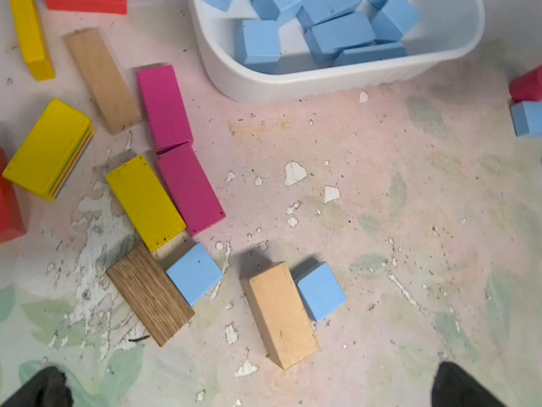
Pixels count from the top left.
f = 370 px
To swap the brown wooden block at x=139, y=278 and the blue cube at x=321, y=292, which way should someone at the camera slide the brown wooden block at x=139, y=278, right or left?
right
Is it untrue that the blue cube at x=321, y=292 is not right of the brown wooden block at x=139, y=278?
yes
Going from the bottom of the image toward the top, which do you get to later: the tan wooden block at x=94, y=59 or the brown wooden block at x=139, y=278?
the tan wooden block
